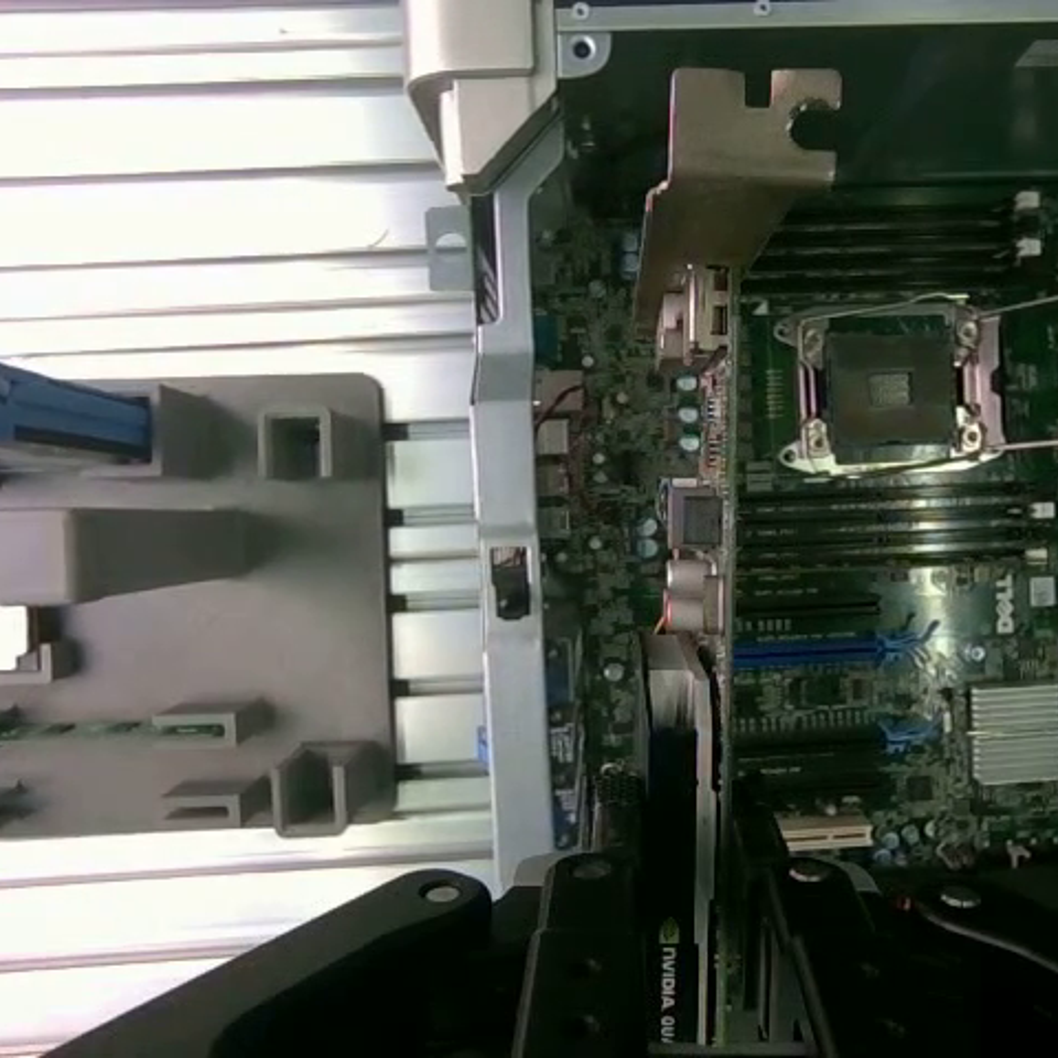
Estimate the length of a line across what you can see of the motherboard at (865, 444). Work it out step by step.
Actual span ≈ 30.2 cm
Endpoints: (857, 196), (879, 868)
Span in the image = √((879 - 857)² + (868 - 196)²) = 672 px
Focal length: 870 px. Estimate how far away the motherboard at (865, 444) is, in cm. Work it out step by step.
Depth = focal length × actual span / span in the image = 870 × 30.2 / 672 = 39.1 cm
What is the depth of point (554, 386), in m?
0.355
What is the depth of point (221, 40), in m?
0.394
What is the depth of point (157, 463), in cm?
35.5
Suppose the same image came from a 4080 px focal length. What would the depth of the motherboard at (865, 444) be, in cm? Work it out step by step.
Depth = focal length × actual span / span in the image = 4080 × 30.2 / 672 = 183.4 cm
